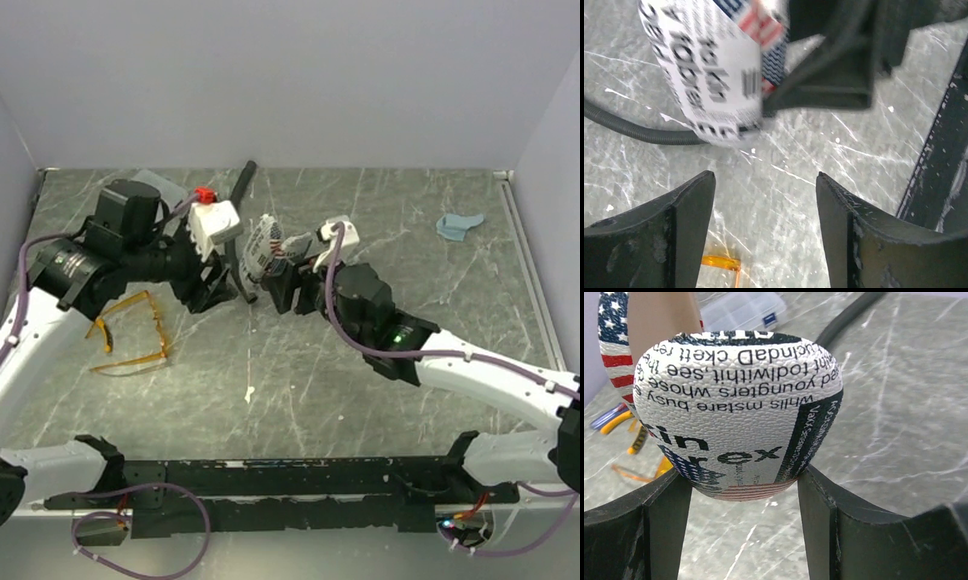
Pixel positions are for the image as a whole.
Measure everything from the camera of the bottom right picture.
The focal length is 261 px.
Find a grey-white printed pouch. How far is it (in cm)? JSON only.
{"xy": [739, 418], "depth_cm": 7.0}
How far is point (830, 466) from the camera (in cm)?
36.8
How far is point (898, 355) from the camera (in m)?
0.419
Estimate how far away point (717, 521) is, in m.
0.379
